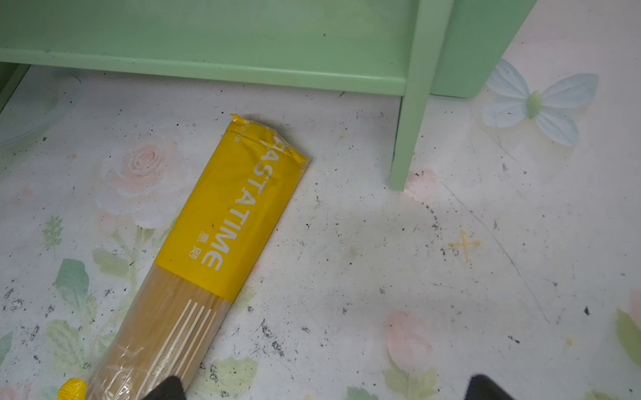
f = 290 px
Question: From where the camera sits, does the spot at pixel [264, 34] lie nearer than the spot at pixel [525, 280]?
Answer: yes

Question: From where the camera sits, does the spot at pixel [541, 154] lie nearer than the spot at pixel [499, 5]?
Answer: no

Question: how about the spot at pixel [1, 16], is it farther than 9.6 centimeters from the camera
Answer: yes

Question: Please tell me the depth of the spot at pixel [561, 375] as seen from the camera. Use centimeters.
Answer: 19.7 centimeters

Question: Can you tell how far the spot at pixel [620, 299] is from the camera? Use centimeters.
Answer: 21.2 centimeters

